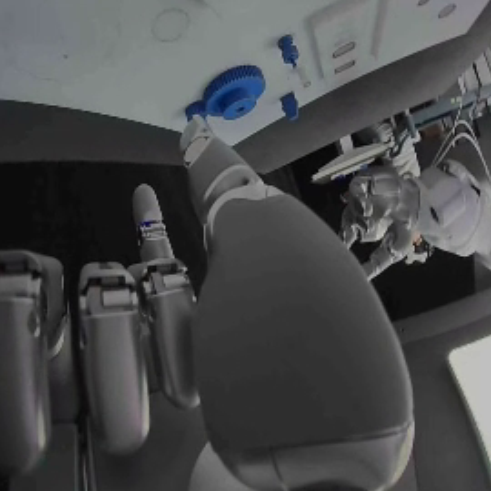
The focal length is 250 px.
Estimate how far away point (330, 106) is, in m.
0.366
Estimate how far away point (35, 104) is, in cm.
13.2
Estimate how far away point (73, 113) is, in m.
0.165
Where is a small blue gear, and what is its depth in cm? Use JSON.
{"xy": [235, 93], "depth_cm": 20.2}
